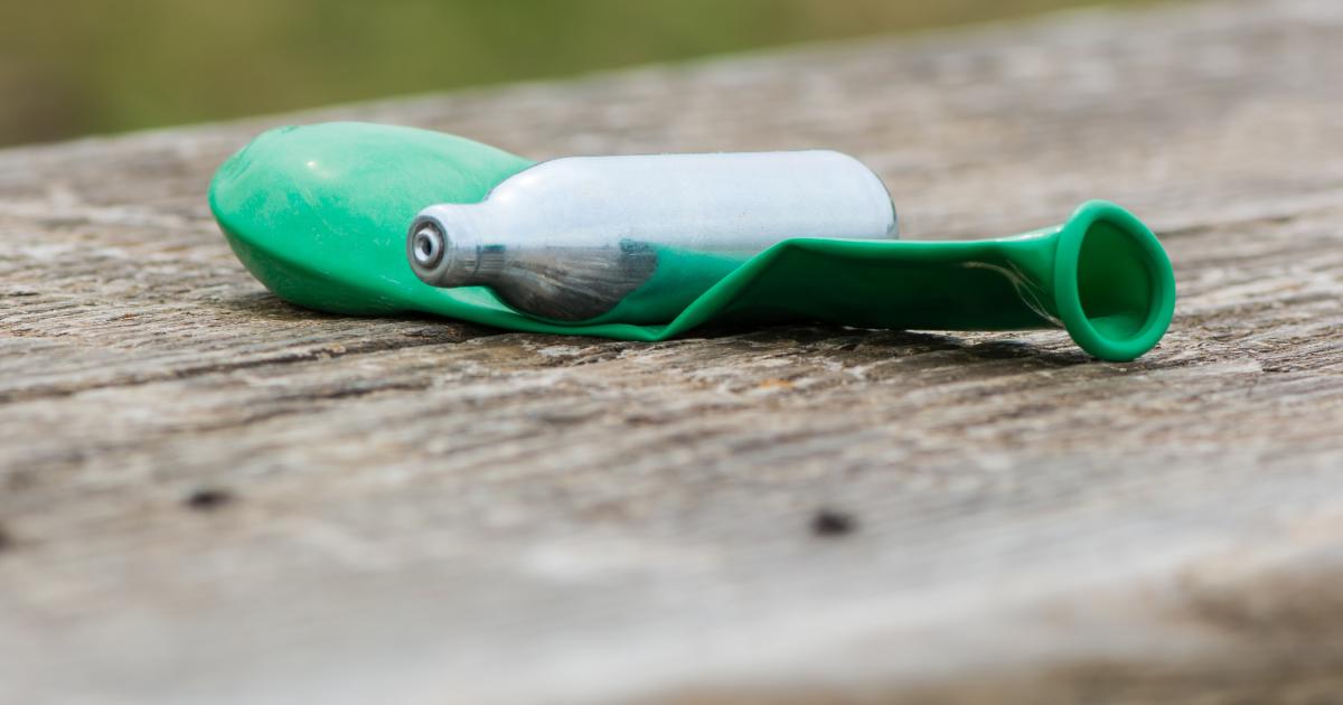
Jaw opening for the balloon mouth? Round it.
2 cm
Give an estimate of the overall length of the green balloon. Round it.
12 cm
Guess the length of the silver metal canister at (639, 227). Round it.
6 cm
